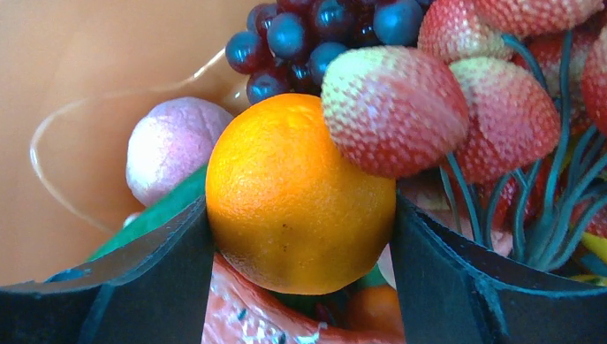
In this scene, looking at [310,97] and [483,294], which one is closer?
[483,294]

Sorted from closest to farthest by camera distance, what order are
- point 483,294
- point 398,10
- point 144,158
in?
point 483,294
point 398,10
point 144,158

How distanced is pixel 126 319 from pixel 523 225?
12.2cm

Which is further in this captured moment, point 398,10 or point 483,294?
point 398,10

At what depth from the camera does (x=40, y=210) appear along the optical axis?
0.578ft

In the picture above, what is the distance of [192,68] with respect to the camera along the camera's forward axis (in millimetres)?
227

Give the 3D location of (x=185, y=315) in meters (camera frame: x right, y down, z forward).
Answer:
(-0.031, 0.038, 0.103)

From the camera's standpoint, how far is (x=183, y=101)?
0.205 meters

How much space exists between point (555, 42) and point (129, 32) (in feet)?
0.593

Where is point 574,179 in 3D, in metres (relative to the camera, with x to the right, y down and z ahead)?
(0.085, 0.002, 0.117)

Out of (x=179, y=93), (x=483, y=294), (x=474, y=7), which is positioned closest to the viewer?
(x=483, y=294)

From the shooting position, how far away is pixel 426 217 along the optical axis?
118 millimetres

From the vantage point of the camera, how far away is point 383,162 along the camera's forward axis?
3.87 inches

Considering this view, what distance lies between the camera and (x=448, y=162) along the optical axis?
11.9cm

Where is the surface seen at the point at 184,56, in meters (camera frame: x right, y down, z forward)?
(-0.068, -0.066, 0.217)

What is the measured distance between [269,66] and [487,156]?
0.338ft

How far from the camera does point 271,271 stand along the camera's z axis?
0.122m

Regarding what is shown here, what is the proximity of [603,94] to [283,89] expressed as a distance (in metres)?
0.118

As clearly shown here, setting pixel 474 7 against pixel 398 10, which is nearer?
pixel 474 7

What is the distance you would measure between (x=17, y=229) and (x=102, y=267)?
0.113 m

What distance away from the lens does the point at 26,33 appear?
0.156 meters

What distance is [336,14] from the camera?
0.155 m

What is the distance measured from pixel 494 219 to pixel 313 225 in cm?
6.9
